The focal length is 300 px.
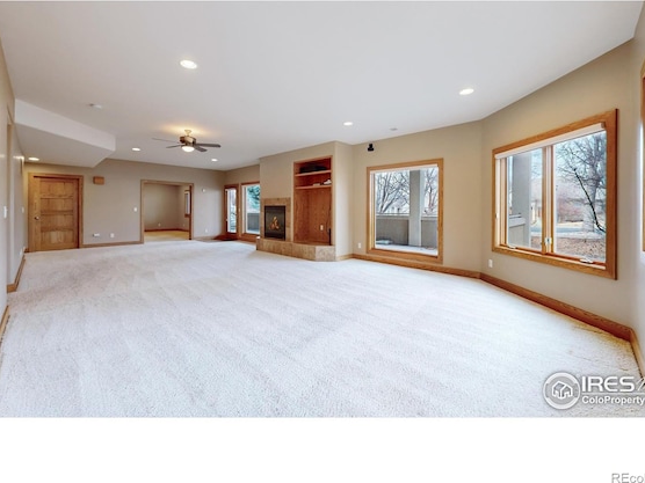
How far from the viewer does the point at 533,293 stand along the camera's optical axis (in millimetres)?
3654

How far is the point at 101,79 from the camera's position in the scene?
327 centimetres

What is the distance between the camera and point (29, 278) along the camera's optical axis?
4.42 metres

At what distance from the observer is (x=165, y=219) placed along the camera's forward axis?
13.7m

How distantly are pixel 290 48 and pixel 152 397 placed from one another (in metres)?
2.87

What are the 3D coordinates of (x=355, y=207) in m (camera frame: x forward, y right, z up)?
(6.59, 0.70, 0.73)

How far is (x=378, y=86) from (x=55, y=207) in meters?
8.39

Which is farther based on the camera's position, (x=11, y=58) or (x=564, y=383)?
(x=11, y=58)

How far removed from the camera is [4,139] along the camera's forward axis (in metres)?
2.81

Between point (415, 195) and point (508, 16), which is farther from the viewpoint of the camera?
point (415, 195)

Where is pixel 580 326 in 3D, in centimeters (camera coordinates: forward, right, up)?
(286, 237, -78)

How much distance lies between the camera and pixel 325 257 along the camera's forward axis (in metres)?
6.33

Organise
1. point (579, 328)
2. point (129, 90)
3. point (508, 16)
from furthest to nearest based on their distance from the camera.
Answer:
point (129, 90)
point (579, 328)
point (508, 16)

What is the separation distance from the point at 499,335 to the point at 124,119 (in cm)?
577

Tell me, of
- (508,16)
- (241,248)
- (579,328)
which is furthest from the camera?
(241,248)

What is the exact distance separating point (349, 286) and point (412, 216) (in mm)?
4686

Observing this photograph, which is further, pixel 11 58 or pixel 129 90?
pixel 129 90

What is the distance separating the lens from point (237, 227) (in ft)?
33.4

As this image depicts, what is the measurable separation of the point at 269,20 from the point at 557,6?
2077mm

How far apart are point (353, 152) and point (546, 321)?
475 centimetres

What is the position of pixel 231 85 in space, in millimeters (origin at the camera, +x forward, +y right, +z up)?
(3483, -1060, 1813)

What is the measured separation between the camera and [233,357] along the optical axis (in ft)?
7.08

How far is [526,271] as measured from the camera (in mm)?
3813
